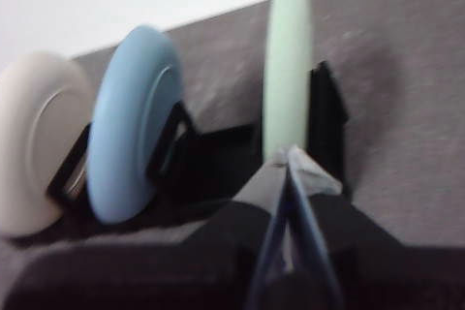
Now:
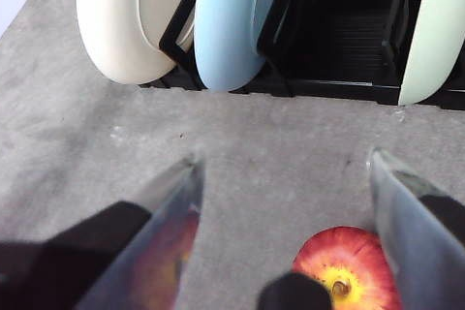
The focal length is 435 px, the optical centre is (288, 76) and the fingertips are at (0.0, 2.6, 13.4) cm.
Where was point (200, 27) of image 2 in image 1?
[93, 155]
